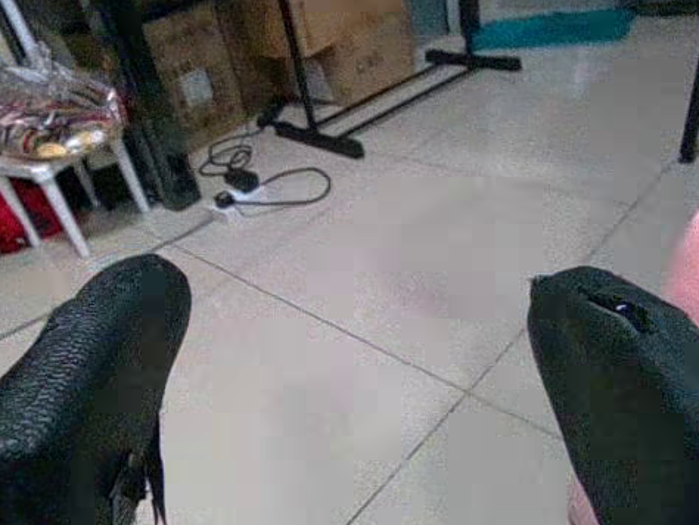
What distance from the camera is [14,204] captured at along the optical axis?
1362mm

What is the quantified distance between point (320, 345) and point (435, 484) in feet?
0.991

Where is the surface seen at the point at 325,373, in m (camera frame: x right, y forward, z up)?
(-0.038, 0.938, -0.171)

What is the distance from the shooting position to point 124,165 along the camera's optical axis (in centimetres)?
139.4

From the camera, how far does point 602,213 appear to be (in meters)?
1.126

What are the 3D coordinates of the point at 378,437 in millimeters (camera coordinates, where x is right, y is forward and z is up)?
(39, 835, -238)

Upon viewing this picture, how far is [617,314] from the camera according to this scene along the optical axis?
0.079 m

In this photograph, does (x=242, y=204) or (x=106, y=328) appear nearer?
(x=106, y=328)

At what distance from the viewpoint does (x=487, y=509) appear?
728 mm

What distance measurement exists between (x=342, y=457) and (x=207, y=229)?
70.4cm

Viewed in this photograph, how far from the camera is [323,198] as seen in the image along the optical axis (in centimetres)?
136.7

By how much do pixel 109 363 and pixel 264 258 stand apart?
45.53 inches

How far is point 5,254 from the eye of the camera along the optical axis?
1435mm

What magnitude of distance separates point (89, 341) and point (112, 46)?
135.5 cm

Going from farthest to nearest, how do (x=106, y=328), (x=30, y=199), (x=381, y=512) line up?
1. (x=30, y=199)
2. (x=381, y=512)
3. (x=106, y=328)

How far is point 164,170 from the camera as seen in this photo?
1.408 meters

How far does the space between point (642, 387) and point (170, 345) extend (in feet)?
0.208

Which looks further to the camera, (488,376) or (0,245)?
(0,245)

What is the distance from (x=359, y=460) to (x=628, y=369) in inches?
30.54

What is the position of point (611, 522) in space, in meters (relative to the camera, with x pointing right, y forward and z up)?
(0.034, 0.081, -0.034)

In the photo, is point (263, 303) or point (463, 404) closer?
point (463, 404)

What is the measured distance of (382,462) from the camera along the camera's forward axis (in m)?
0.803

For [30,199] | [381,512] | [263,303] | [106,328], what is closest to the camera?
[106,328]
